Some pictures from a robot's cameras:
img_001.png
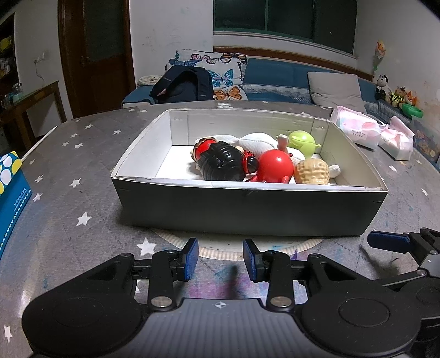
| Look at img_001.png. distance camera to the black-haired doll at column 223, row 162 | 21.3cm. |
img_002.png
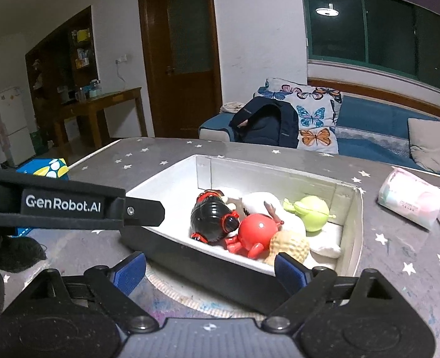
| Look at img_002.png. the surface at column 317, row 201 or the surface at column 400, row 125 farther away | The surface at column 400, row 125. |
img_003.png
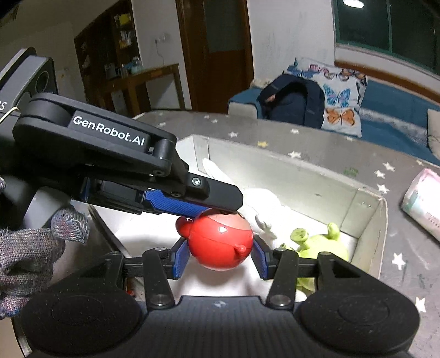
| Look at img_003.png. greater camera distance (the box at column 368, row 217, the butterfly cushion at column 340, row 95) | The butterfly cushion. |
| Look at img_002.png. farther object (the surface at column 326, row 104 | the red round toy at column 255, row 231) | The surface at column 326, row 104. |
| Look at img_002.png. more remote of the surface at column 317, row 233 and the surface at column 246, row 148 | The surface at column 246, row 148. |
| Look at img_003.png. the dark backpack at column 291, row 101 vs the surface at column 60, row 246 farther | The dark backpack at column 291, row 101. |
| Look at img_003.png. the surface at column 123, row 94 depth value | 340.6cm. |
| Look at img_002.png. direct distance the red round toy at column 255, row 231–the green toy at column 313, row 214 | 8.2cm. |
